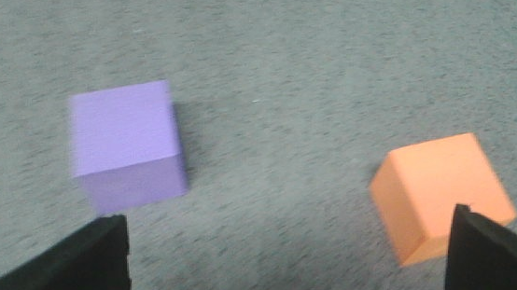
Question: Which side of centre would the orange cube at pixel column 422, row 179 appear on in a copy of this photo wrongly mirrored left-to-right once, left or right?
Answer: left

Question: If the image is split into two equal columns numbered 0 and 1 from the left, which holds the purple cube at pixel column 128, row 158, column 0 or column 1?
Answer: column 0

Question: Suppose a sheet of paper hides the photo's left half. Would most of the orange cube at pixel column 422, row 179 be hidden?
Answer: no

